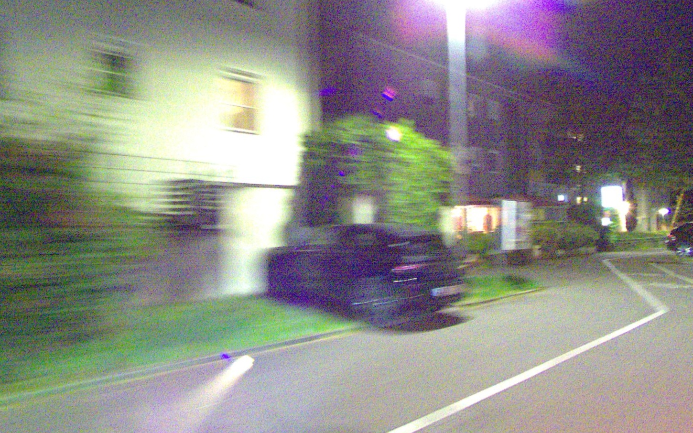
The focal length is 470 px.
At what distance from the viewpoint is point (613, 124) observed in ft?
98.2

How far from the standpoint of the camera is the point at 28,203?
4318mm

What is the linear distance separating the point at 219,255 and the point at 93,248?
130 inches

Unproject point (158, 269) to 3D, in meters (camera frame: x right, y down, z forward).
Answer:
(-2.88, 0.78, 7.04)

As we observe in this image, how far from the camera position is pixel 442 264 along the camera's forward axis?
23.3ft

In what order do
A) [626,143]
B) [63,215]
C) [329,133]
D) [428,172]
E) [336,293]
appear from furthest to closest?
1. [626,143]
2. [428,172]
3. [329,133]
4. [336,293]
5. [63,215]

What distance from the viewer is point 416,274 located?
6794 millimetres

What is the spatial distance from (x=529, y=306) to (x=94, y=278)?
7.12m

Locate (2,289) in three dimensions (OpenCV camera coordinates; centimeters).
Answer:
(-300, 61, 389)

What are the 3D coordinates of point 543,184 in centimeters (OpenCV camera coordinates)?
(1541, -243, 3897)

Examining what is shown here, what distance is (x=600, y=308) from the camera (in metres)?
8.60

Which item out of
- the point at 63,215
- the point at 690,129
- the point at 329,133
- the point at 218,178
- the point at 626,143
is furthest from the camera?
the point at 626,143

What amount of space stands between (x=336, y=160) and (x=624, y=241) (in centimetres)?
2548

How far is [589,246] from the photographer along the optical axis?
25.6 metres

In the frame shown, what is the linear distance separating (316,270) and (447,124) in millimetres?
18152

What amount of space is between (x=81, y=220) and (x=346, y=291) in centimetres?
415

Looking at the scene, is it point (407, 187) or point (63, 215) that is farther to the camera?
point (407, 187)

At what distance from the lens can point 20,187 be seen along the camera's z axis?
4298mm

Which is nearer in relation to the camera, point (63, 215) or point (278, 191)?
point (63, 215)

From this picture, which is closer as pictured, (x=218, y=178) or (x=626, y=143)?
(x=218, y=178)

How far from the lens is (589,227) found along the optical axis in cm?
2595

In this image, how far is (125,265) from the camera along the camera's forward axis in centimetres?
545

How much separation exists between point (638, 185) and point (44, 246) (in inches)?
2273
